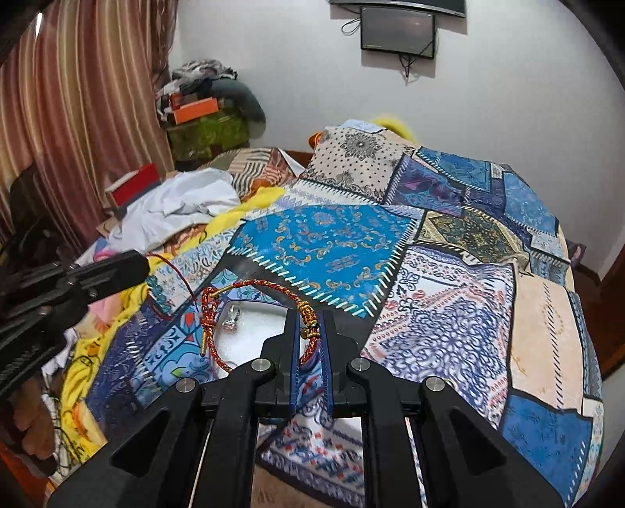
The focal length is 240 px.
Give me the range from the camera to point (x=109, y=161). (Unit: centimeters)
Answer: approx. 114.4 centimeters
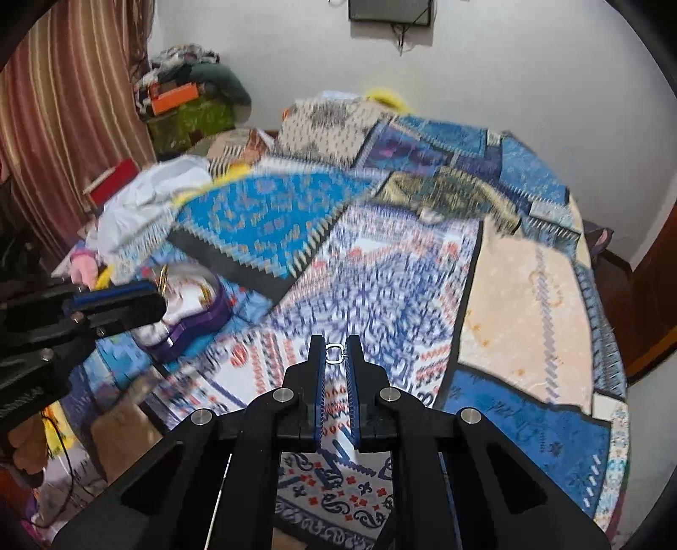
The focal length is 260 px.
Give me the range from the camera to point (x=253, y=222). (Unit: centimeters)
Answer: approx. 31.7 centimeters
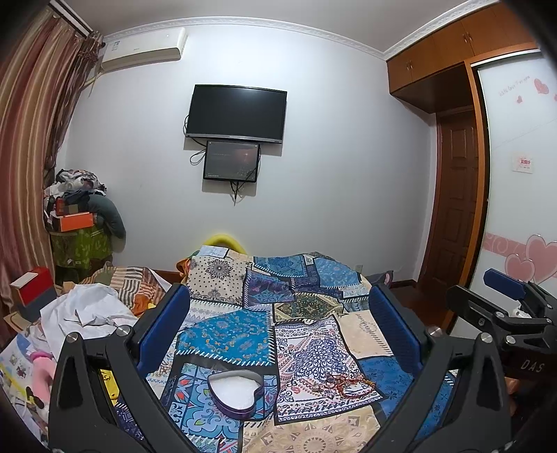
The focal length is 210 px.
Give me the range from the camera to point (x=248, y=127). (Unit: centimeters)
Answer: approx. 145.6 centimeters
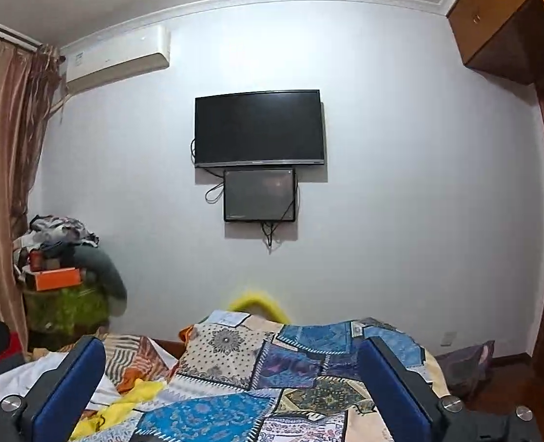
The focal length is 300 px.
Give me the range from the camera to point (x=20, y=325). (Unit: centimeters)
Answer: approx. 130.9 centimeters
